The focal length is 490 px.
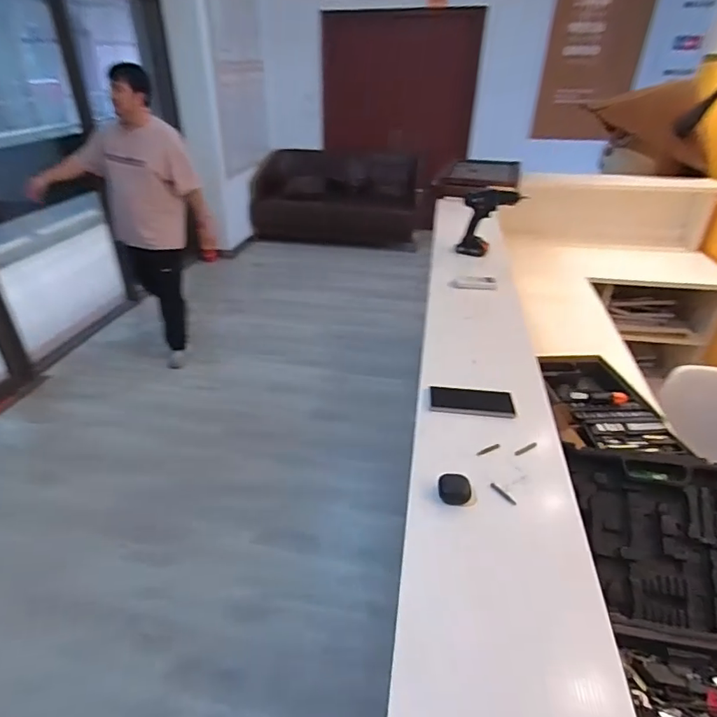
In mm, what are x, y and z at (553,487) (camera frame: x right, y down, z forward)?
(305, 205, 773)

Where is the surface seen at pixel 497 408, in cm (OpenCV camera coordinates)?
(26.5, 9.9, 95.4)

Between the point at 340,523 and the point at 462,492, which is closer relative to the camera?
the point at 462,492

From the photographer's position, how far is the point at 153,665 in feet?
4.829

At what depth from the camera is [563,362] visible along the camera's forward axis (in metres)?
1.602

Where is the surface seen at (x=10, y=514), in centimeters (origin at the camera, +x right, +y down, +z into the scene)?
(-123.6, 55.6, 163.5)

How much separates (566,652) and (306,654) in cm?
140.1

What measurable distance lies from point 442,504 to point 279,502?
1.367m

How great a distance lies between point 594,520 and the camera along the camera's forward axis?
1.009 meters

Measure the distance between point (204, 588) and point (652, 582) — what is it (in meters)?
1.403

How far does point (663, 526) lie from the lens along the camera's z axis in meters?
0.977

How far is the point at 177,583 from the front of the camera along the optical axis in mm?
1649

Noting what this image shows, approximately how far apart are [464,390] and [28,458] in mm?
1972

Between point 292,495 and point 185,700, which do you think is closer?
point 185,700

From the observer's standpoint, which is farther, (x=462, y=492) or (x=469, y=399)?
(x=469, y=399)

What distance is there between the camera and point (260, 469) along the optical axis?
2.021 m

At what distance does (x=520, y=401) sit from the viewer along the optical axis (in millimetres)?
976

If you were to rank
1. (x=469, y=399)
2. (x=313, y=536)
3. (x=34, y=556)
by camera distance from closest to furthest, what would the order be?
(x=469, y=399)
(x=34, y=556)
(x=313, y=536)

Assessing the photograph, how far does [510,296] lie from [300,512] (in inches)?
46.27

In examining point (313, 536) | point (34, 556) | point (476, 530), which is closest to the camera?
point (476, 530)

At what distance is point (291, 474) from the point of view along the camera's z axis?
2.035m

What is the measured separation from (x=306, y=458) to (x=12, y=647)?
117.1 centimetres

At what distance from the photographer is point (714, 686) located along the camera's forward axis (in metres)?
0.834
